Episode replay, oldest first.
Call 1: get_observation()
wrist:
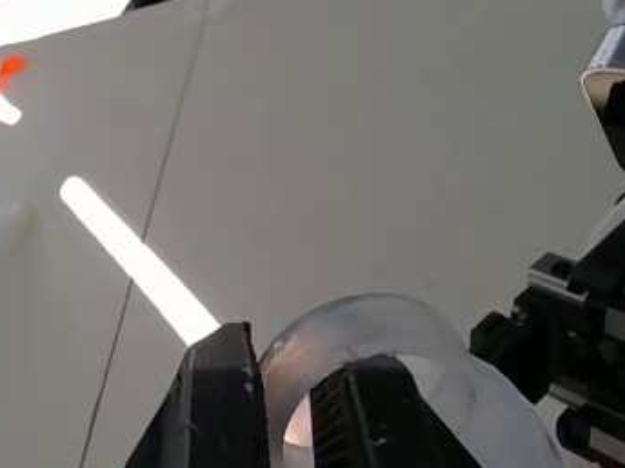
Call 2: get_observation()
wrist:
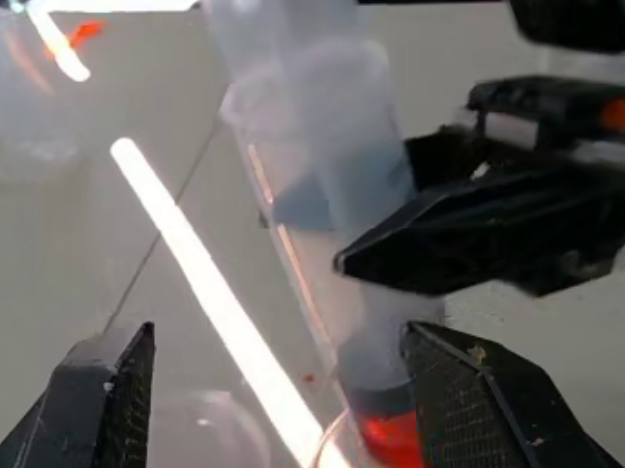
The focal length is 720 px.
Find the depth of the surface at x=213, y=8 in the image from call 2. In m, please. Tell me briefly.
The surface at x=213, y=8 in the image from call 2 sits about 0.167 metres away.
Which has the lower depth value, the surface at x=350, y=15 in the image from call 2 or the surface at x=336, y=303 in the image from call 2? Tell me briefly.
I'd say the surface at x=350, y=15 in the image from call 2.
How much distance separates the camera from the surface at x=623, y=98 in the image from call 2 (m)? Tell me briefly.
Looks like 0.216 metres.
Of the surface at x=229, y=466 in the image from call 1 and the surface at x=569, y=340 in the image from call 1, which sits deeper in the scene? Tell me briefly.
Looks like the surface at x=569, y=340 in the image from call 1.
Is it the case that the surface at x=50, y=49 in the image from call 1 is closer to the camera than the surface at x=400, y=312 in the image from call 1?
no
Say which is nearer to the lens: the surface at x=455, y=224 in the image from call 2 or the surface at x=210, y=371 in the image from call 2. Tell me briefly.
Going with the surface at x=455, y=224 in the image from call 2.
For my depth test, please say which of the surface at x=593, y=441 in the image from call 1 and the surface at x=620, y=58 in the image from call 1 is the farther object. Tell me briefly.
The surface at x=593, y=441 in the image from call 1 is the more distant one.
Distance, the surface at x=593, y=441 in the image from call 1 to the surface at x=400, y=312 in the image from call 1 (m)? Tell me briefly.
0.093 metres
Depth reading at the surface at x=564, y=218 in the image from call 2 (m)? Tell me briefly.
The surface at x=564, y=218 in the image from call 2 sits about 0.189 metres away.
